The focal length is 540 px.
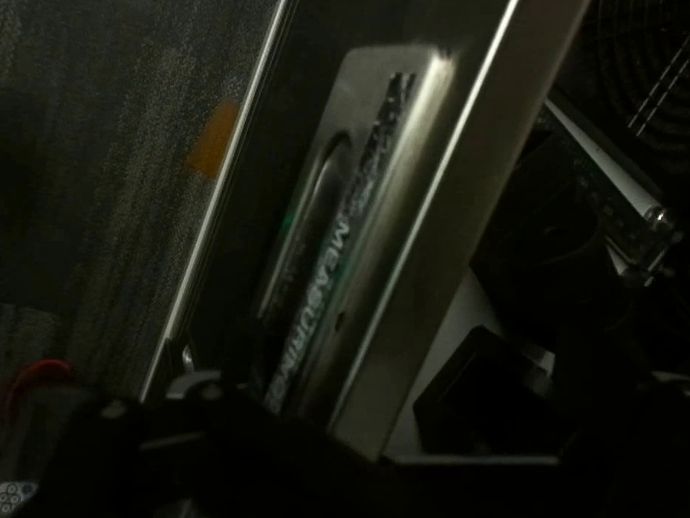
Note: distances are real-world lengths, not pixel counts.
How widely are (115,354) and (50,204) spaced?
0.296 meters

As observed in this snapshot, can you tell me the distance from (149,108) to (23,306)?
39.6cm

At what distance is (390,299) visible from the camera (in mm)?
120

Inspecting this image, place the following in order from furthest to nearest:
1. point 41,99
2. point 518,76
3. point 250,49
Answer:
point 250,49
point 41,99
point 518,76

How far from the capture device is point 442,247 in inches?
4.76

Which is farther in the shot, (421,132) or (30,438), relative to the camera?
(30,438)

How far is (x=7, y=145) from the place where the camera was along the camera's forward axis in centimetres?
80.6

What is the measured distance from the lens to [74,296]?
0.914 meters

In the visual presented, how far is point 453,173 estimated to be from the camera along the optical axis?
4.56 inches

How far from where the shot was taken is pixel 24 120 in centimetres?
80.5

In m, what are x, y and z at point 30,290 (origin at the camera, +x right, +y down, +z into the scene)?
(-0.529, 0.053, 0.883)

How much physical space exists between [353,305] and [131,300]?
36.15 inches

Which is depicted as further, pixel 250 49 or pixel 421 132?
pixel 250 49

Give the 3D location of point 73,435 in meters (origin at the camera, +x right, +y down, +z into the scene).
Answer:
(-0.050, 0.032, 0.097)

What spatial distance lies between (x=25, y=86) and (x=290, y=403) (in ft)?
2.833

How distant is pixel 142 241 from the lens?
929mm

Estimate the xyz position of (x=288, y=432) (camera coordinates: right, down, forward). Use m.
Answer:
(-0.010, 0.030, 0.093)

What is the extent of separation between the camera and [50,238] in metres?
0.871

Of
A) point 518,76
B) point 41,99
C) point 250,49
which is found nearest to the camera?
point 518,76

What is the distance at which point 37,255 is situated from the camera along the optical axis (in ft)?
2.859

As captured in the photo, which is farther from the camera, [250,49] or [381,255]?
[250,49]

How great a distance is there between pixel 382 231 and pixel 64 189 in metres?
0.876

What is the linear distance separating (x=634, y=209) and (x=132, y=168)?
2.665 ft
